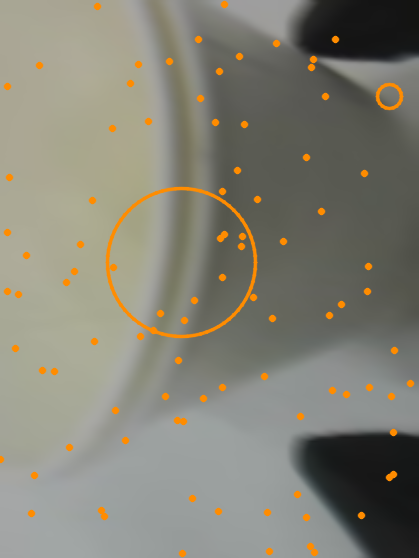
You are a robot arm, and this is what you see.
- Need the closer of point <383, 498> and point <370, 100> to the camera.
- point <383, 498>
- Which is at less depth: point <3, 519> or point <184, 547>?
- point <184, 547>
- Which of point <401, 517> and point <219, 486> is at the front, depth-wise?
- point <401, 517>
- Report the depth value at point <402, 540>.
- about 8.7 centimetres
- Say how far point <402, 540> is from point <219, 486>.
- about 10.1 centimetres
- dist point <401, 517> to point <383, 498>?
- about 0.6 centimetres
